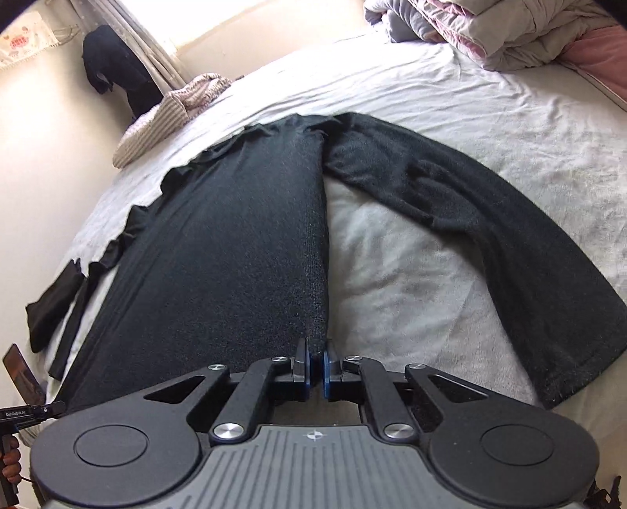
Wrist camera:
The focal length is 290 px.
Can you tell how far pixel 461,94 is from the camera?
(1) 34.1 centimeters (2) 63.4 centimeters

(1)

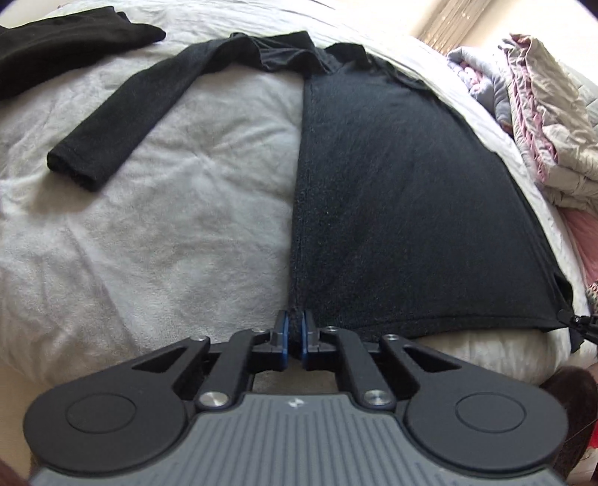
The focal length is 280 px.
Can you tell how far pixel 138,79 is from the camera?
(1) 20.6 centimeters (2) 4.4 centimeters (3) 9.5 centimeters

(1)

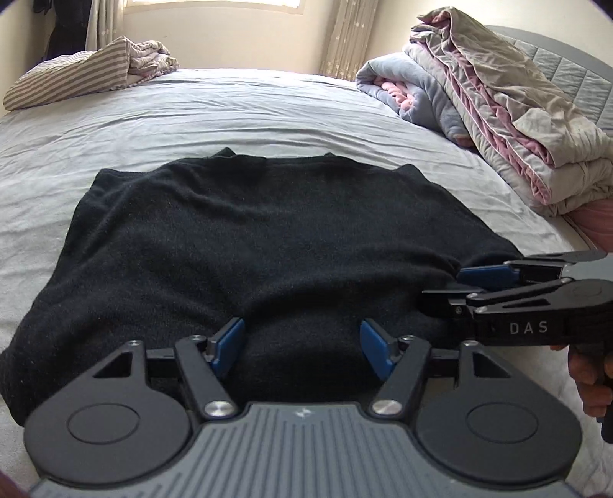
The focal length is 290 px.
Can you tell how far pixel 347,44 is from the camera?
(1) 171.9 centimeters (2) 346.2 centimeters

(1)

